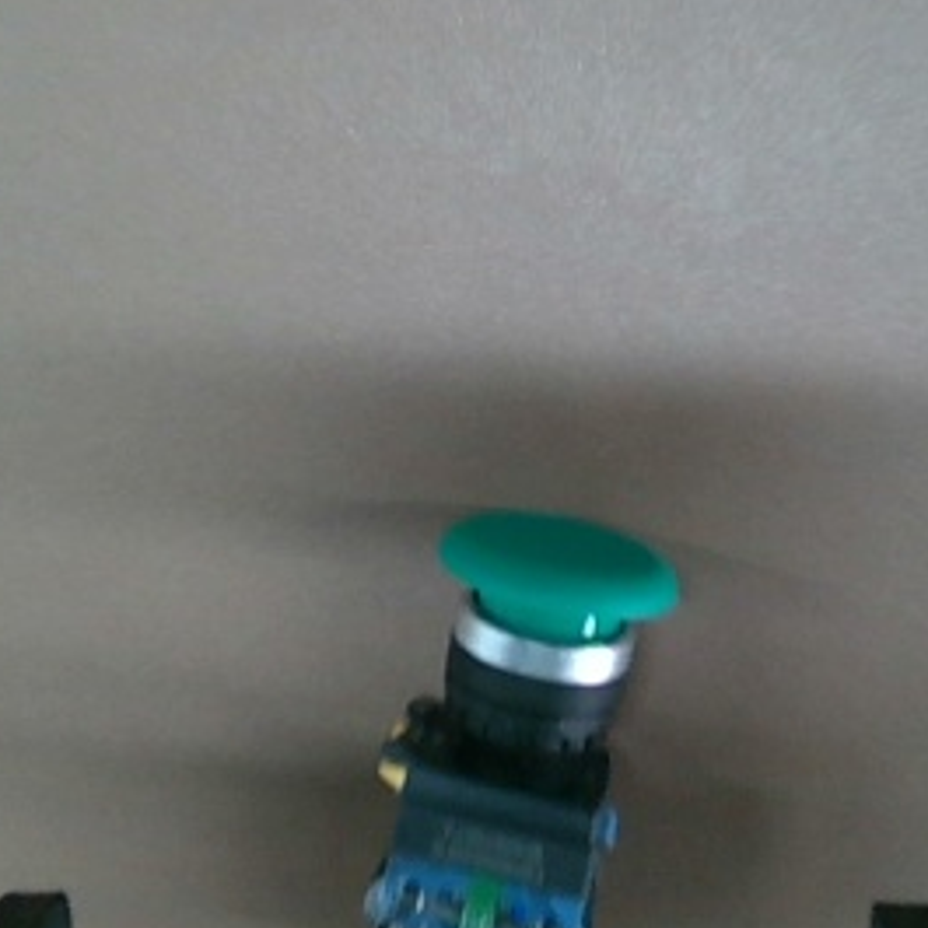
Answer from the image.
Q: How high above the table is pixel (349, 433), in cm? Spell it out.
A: Zero centimetres
